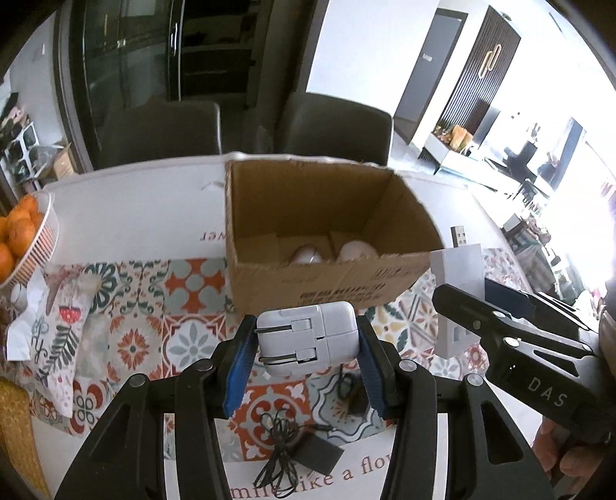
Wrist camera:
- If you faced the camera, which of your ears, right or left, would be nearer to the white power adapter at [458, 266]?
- Left.
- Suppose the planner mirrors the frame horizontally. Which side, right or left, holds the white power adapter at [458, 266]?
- Left.
